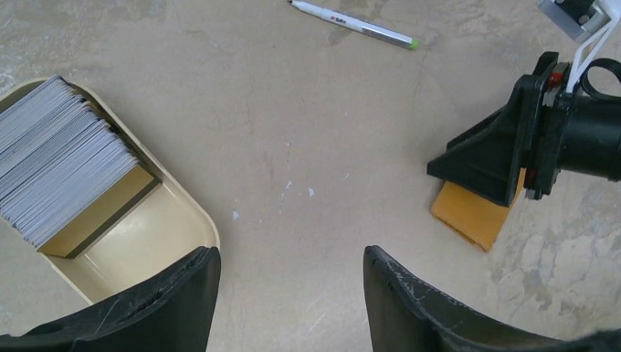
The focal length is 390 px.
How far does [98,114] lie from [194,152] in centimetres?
8.3

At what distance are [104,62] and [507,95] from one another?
1.291 ft

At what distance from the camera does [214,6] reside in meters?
0.350

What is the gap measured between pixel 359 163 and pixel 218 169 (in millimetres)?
130

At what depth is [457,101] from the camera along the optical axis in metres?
0.406

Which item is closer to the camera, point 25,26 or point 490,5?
point 25,26

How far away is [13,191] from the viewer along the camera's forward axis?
0.819ft

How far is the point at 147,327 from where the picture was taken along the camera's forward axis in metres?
0.079

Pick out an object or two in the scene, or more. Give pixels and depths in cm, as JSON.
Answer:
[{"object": "credit cards", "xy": [46, 170], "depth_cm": 25.6}, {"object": "pen", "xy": [354, 24], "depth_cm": 37.4}, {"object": "tan oval dish", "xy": [163, 240], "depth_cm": 32.4}]

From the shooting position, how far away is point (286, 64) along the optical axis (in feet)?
1.189

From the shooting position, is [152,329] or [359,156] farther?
[359,156]

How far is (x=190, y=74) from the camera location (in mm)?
340

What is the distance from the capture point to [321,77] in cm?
37.0

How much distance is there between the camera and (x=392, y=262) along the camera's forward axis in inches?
4.75

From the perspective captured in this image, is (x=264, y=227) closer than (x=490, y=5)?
Yes

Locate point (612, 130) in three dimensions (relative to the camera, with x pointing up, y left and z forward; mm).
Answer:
(30, -200, 258)

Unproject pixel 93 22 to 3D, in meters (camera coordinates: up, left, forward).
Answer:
(0.126, 0.178, 0.324)

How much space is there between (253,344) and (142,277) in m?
0.109
